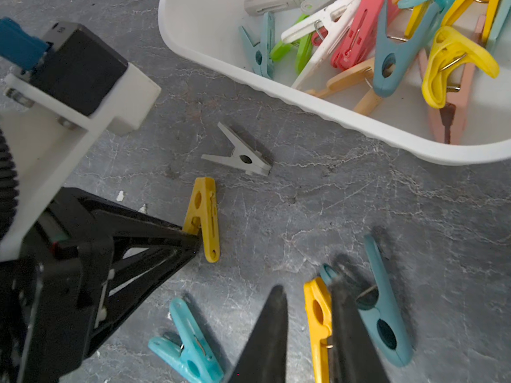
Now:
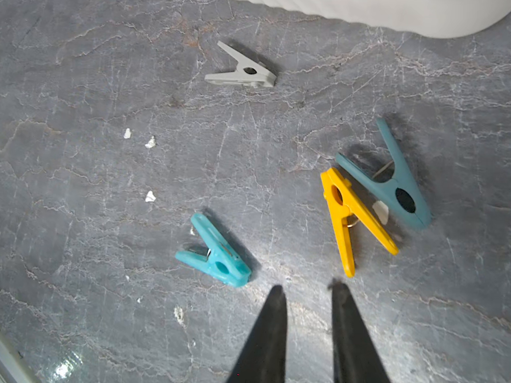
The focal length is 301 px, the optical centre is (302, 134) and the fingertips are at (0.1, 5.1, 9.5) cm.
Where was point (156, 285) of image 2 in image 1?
[126, 368]
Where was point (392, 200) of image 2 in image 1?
[373, 331]
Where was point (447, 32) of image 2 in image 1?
[441, 161]
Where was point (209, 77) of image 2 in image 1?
[206, 157]
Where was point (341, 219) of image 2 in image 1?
[320, 340]
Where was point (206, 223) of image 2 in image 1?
[184, 312]
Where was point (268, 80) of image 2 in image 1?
[263, 171]
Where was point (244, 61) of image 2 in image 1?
[241, 148]
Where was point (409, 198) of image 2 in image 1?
[390, 332]
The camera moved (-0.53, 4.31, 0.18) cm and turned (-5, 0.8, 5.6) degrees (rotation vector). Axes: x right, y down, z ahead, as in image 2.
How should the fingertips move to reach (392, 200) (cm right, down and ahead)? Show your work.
Same point in image 1: (373, 331)
Lens distortion: small, but non-square pixels can throw off triangulation
Depth: about 15.8 cm
Right of the camera: about 4.8 cm
Down from the camera: about 3.3 cm
From the fingertips = (right, down, depth) - fingertips = (4.8, 3.3, 15.8) - (0.1, 5.1, 9.5) = (4.7, -1.8, 6.3) cm
Between the fingers? no
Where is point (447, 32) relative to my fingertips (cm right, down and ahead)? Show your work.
Same point in image 1: (441, 161)
Lens distortion: small, but non-square pixels can throw off triangulation
Depth: about 15.7 cm
Right of the camera: about 7.6 cm
Down from the camera: about -5.0 cm
From the fingertips = (right, down, depth) - fingertips = (7.6, -5.0, 15.7) - (0.1, 5.1, 9.5) = (7.5, -10.1, 6.2) cm
Between the fingers? no
